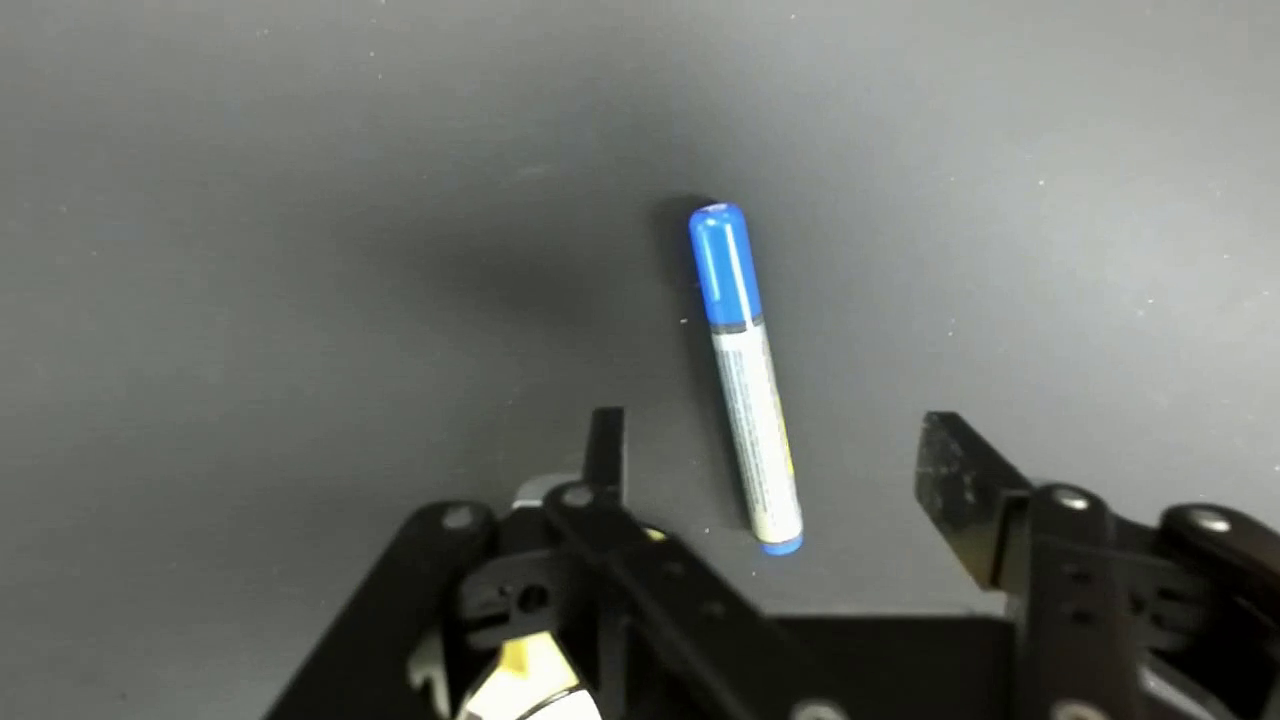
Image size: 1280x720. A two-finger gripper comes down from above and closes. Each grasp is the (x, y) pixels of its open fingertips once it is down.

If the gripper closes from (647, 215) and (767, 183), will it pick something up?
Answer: No

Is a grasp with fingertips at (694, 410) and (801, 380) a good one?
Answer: Yes

